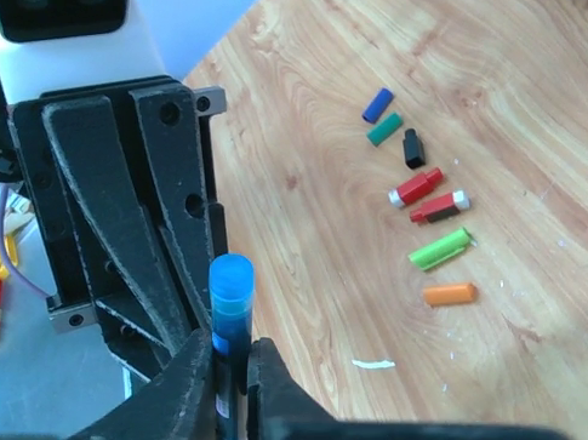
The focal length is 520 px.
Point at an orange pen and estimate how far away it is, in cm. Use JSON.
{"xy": [458, 293], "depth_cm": 33.3}
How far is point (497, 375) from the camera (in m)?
0.30
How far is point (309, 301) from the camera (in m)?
0.42
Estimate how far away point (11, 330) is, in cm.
81.0
